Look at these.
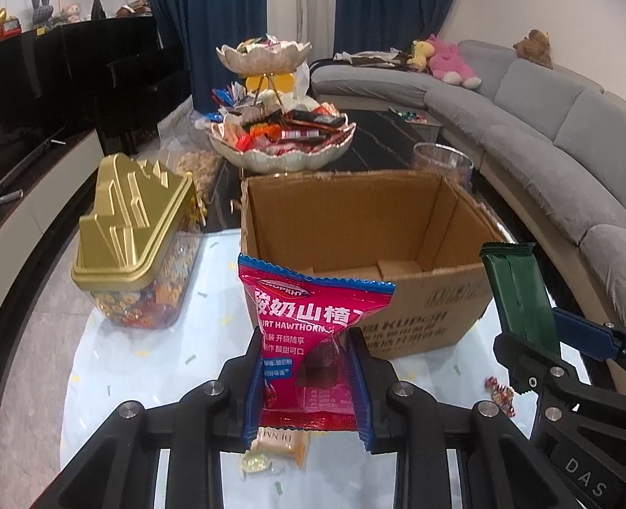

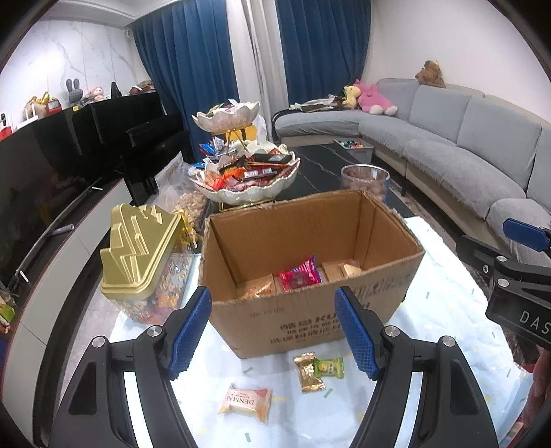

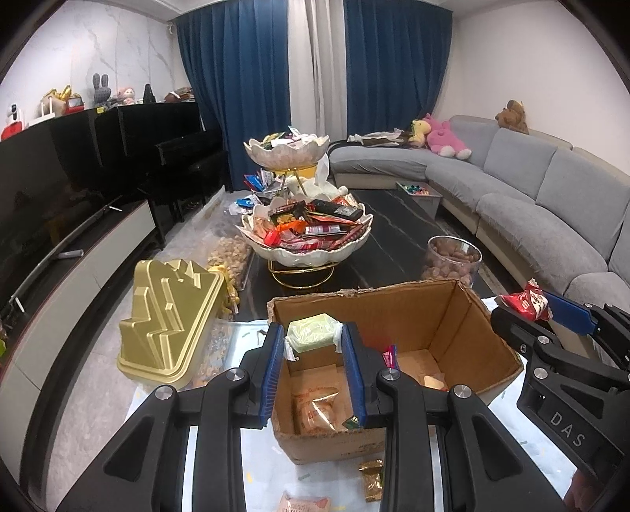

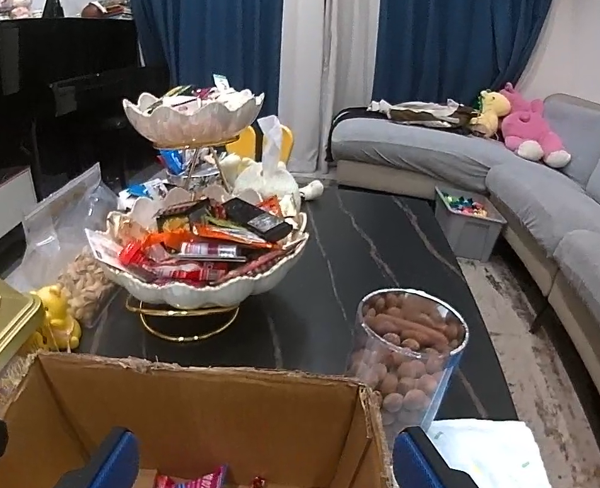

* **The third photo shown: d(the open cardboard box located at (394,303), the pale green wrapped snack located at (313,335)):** 7.0 inches
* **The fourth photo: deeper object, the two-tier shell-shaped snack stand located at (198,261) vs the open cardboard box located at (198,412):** the two-tier shell-shaped snack stand
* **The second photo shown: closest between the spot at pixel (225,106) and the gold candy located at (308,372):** the gold candy located at (308,372)
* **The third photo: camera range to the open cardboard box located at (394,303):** 10.6 inches
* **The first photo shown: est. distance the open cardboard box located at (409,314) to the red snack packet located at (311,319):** 6.1 inches
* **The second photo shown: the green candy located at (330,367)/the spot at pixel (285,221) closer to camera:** the green candy located at (330,367)
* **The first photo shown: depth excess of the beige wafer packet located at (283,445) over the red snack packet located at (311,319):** 4.5 inches
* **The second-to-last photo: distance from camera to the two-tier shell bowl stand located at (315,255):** 16.0 inches
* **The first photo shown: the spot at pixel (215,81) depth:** 80.5 inches
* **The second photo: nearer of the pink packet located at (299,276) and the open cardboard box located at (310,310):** the open cardboard box
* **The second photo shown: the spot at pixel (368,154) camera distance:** 60.1 inches
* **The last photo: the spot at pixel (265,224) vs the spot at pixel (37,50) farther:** the spot at pixel (37,50)
